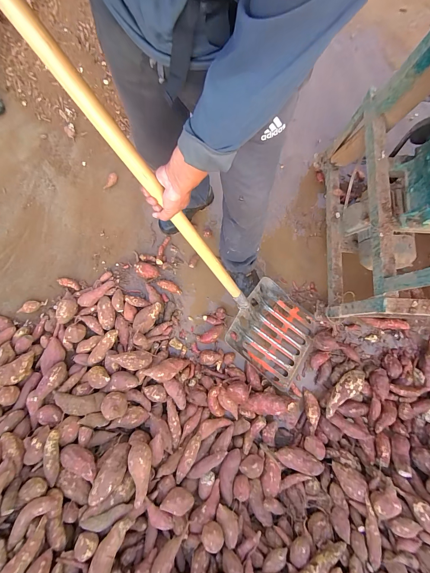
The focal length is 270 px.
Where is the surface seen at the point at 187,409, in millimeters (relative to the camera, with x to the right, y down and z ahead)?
(-111, 486, 1064)

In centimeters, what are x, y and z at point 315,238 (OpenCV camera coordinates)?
(46.8, -22.5, 127.2)

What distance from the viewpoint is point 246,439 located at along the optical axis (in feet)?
3.490

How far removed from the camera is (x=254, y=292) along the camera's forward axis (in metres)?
1.026

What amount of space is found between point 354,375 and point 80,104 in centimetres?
120.0

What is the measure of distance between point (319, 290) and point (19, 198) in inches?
58.44

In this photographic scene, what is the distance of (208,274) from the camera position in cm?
120.4

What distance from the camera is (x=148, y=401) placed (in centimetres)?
107.5

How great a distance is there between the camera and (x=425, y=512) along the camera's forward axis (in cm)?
88.9

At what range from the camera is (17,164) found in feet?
4.278

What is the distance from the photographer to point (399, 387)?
1.117 metres

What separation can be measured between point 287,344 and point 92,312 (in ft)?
2.776

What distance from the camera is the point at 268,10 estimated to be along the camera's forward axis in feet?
0.840

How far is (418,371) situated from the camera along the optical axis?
3.833 ft

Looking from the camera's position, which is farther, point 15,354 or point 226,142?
point 15,354

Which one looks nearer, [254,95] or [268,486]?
[254,95]

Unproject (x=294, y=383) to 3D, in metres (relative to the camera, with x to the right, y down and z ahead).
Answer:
(0.333, 0.408, 1.152)

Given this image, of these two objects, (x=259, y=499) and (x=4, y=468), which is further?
(x=259, y=499)

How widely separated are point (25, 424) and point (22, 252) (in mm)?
740

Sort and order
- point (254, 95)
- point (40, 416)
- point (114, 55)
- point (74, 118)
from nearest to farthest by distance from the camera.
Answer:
point (254, 95)
point (114, 55)
point (40, 416)
point (74, 118)

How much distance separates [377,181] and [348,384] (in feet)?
2.447

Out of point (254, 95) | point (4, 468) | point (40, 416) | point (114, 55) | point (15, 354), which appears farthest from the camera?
point (15, 354)

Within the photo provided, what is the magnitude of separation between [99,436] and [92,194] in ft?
3.387
